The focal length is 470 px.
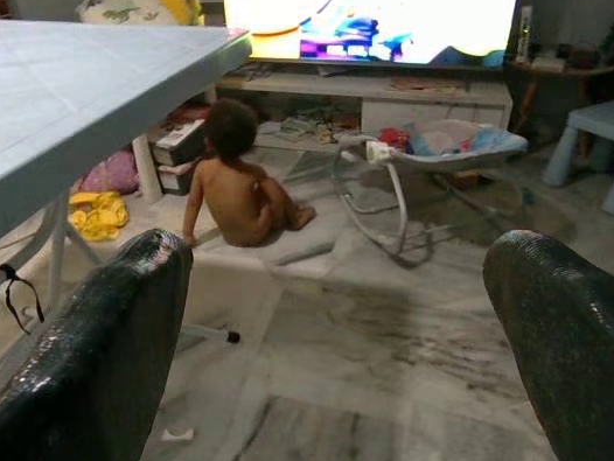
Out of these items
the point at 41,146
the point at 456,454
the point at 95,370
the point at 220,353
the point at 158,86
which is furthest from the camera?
the point at 220,353

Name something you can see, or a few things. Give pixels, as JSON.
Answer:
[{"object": "person", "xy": [232, 188]}]

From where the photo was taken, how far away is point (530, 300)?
8.7 cm

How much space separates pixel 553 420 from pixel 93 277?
79 mm

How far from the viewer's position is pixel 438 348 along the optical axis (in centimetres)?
114.9

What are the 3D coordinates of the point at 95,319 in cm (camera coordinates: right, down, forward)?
(-2.9, 1.2, 6.5)

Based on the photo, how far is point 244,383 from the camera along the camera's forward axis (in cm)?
106.8

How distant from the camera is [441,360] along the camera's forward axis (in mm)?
1121

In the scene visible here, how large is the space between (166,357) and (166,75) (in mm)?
568

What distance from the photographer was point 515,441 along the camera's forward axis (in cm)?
94.9

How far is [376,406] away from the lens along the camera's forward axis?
1017mm

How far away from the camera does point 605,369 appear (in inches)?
2.66

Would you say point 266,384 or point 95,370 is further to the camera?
point 266,384

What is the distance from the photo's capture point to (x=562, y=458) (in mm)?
79

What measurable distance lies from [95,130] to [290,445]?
73.4cm

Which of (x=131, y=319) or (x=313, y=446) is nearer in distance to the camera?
(x=131, y=319)

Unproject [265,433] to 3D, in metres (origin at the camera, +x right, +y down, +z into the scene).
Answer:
(-0.084, 0.411, 0.968)

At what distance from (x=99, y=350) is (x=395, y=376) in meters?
1.088
